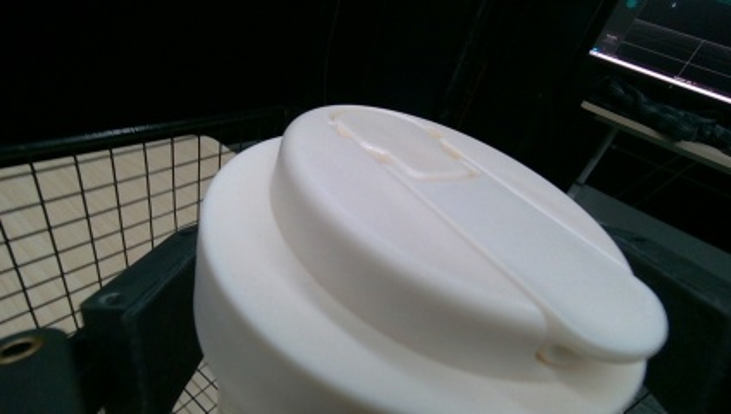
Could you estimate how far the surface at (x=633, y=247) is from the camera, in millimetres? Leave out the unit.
76
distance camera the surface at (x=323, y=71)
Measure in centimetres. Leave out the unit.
135.3
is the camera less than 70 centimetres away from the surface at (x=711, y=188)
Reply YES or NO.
NO
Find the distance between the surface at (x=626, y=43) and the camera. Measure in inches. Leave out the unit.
53.4
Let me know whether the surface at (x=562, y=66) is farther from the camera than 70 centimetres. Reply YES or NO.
YES
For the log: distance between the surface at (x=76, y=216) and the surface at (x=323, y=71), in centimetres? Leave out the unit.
114.7
